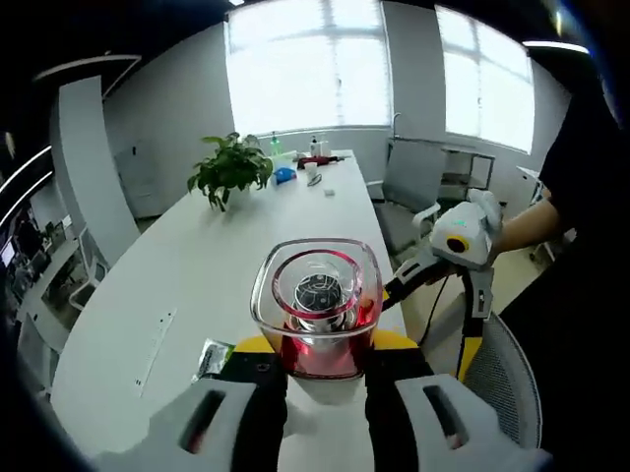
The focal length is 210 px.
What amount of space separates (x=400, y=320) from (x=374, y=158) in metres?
2.10

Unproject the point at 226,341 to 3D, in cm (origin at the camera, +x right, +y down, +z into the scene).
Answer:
(-20.2, 23.3, 38.1)

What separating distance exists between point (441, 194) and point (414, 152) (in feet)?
4.40

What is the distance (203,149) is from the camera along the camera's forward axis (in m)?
2.19

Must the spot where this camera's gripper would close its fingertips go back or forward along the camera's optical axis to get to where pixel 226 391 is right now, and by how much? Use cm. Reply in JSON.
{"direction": "back", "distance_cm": 7.2}

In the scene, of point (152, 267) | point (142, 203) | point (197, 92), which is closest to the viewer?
point (152, 267)

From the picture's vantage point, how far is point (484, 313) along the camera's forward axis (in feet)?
0.53

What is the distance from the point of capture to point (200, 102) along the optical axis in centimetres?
184.5

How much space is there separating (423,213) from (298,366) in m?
1.15

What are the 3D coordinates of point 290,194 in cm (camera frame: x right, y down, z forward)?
(-13.6, -20.0, 99.1)

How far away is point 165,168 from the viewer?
230.2 centimetres

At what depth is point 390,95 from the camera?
5.839ft

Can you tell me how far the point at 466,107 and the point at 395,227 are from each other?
2.00 meters

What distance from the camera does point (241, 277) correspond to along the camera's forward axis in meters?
0.55

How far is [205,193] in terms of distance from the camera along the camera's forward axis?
90.3 centimetres

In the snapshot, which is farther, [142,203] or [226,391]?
[142,203]

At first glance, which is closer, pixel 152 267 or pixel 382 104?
pixel 152 267

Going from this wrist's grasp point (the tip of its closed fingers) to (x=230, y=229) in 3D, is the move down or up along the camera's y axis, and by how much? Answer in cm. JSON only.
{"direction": "up", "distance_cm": 7.4}

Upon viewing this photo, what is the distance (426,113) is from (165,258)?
2576 millimetres

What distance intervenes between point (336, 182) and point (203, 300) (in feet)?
2.78

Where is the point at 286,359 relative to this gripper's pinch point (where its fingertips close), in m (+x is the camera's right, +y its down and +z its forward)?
(-0.012, 0.005, -0.043)

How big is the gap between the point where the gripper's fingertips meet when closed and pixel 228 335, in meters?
0.38

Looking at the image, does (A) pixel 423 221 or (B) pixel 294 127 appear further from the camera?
(B) pixel 294 127

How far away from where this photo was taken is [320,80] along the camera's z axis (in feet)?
5.78

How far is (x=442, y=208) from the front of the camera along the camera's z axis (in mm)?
2147

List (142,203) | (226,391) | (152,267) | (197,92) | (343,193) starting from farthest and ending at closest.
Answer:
(142,203), (197,92), (343,193), (152,267), (226,391)

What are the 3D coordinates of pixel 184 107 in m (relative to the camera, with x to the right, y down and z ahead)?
(-1.709, -1.627, 1.856)
